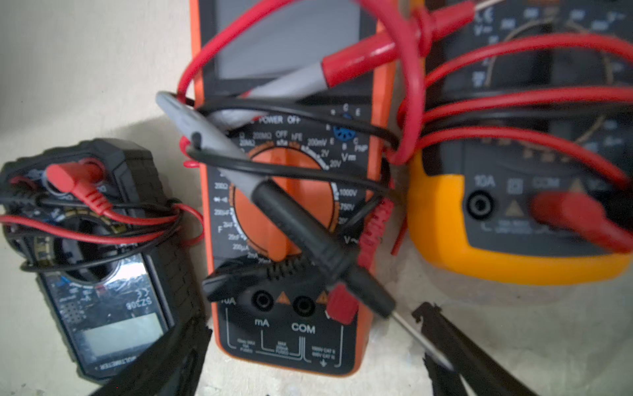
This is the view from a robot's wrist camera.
Prompt: Which side of the yellow meter at pixel (506, 260), left or right, should a spoon go if it must sit between the yellow meter at pixel (506, 260) and the orange meter at pixel (278, 246) in the picture?
Response: Left.

Prompt: Suppose the orange meter at pixel (278, 246) and the yellow meter at pixel (506, 260) swapped spots. In the image, which side of the orange meter at pixel (278, 246) would the yellow meter at pixel (506, 260) then be on: right or left?
Response: Left.

